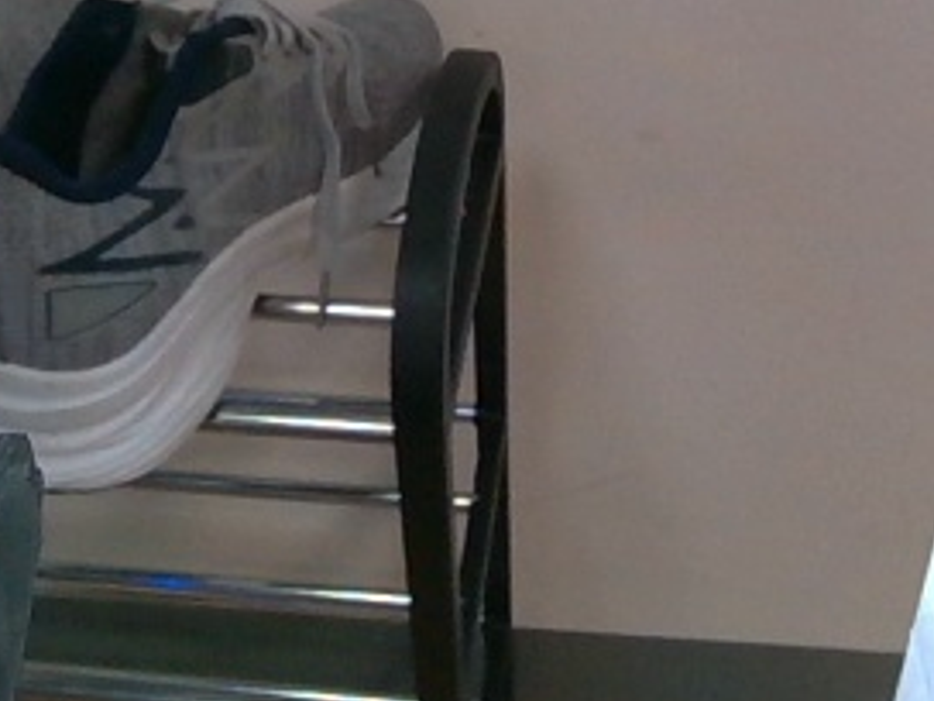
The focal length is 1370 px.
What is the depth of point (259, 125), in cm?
44.4
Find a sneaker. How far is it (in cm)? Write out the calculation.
Position in the image: (197, 146)
Endpoints: (27, 85), (256, 293)
Apparent span = √((256 - 27)² + (293 - 85)²) = 309 px
True span ≈ 9.8 cm
Depth = focal length × true span / apparent span = 1370 × 9.8 / 309 = 43.4 cm
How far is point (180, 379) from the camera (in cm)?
41.9
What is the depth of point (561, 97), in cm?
60.3
